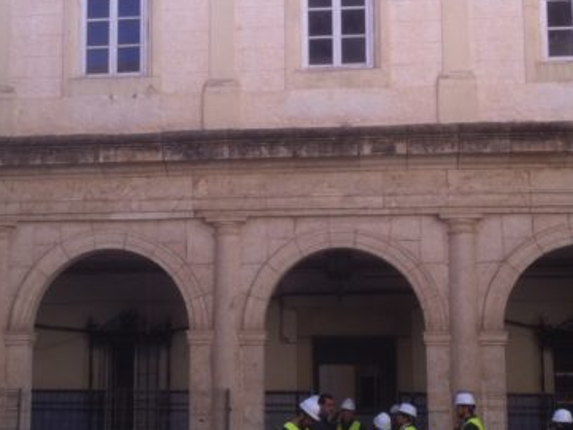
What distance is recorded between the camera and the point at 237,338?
52.3 ft

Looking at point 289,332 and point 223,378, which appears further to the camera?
point 289,332

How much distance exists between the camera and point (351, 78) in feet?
53.8

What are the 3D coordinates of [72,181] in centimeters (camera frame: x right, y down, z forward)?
(-273, -43, 1632)

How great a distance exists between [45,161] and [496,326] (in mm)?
5938

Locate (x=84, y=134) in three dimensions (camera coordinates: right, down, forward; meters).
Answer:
(-2.57, -1.04, 16.33)

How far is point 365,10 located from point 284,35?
109 cm

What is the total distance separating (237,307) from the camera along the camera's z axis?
16003 millimetres

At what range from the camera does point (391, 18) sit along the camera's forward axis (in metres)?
16.5

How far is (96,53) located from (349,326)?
18.9 ft

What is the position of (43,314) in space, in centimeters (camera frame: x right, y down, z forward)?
(-369, 153, 1941)

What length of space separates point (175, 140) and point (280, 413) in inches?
158

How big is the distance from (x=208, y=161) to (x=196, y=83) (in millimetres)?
1111

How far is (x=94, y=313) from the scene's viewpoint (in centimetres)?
1954

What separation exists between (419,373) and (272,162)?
4720 mm

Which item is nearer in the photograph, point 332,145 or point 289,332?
point 332,145

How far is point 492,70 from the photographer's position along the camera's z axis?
1636 centimetres

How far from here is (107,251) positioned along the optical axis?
16.5m

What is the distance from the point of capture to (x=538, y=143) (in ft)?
52.1

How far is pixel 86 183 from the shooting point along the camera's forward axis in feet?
53.5
